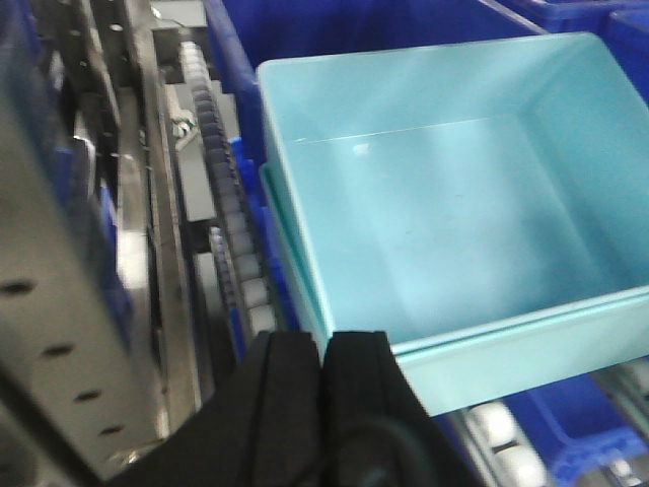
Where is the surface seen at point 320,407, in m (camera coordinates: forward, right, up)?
(0.089, 0.002, -0.033)

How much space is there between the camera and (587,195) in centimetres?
45.9

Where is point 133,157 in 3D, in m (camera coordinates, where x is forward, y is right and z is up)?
(0.631, -0.223, 0.079)

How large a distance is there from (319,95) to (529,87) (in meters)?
0.217

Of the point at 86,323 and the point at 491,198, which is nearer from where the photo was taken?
the point at 86,323

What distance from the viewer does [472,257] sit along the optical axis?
0.429 meters

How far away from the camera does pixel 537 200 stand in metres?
0.468

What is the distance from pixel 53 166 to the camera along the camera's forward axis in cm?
19.0

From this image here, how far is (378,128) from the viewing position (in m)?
0.482

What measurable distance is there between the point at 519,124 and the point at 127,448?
454 mm

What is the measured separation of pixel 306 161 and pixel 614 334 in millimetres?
278

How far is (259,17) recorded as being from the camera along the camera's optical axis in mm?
795

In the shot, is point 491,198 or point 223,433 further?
point 491,198

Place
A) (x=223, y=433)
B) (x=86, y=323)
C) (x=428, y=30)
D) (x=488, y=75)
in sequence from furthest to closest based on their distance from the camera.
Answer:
(x=428, y=30), (x=488, y=75), (x=86, y=323), (x=223, y=433)

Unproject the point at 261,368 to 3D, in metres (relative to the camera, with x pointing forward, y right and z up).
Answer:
(0.096, -0.010, -0.028)

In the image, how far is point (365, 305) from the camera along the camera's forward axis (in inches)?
15.72

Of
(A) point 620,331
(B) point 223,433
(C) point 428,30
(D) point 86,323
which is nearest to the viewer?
(B) point 223,433

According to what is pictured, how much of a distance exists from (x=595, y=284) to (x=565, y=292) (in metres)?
0.030

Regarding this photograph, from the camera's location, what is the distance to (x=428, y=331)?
39.3cm

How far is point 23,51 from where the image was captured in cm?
18.8

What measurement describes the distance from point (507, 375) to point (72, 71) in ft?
2.103

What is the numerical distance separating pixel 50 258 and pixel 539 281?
0.378 m

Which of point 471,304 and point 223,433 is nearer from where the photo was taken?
point 223,433
